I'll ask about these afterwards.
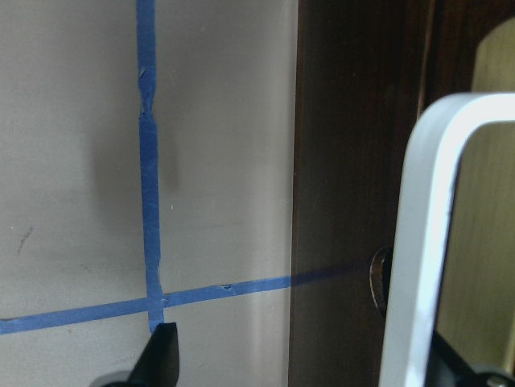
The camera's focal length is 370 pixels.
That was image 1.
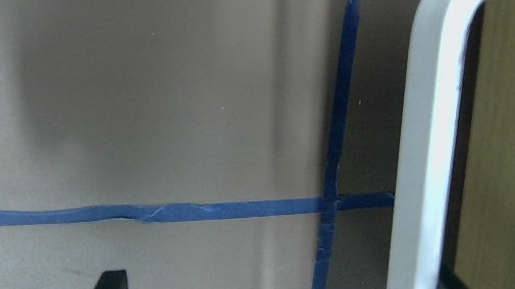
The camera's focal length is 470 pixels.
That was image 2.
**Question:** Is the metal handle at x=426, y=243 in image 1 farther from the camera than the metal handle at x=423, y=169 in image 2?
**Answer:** No.

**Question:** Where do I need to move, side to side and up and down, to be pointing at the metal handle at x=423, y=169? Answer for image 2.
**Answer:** Right by 1.9 inches / up by 1.5 inches.

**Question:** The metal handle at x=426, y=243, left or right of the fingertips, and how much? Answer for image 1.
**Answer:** Right by 1.7 inches.

